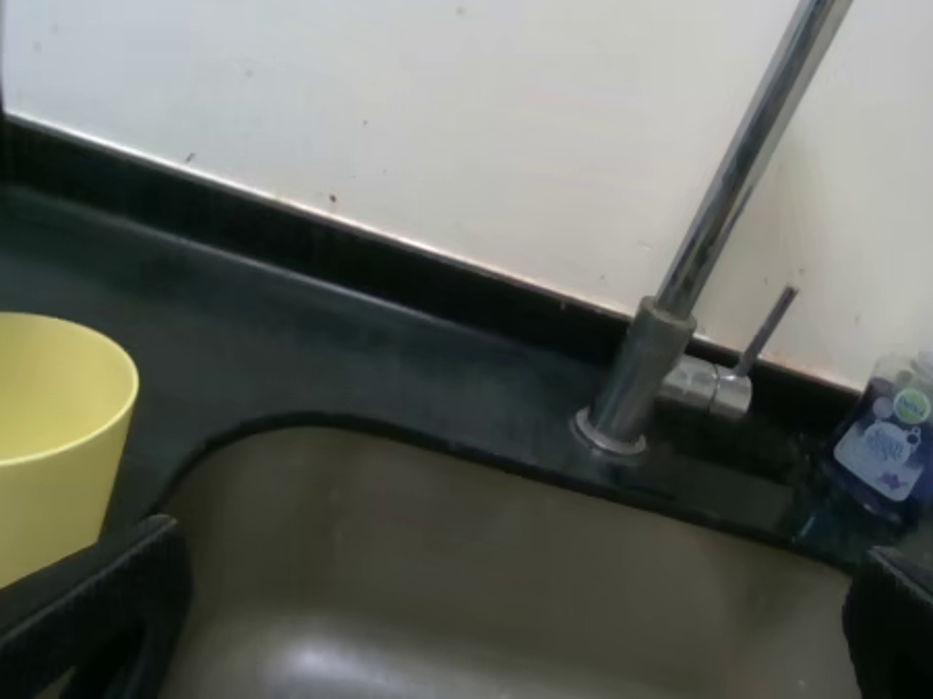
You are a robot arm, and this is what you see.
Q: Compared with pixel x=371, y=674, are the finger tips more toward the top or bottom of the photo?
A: top
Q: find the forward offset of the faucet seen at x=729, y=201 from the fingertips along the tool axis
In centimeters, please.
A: roughly 28.8 centimeters
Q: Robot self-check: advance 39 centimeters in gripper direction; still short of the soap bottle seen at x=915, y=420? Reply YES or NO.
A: NO
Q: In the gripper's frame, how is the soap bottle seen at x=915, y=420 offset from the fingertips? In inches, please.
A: right 9.9 inches, down 7.1 inches, forward 11.6 inches
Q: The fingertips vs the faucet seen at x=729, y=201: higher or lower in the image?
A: lower
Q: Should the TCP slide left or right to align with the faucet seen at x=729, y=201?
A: right
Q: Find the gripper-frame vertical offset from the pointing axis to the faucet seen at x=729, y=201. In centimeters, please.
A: down 3.4 centimeters
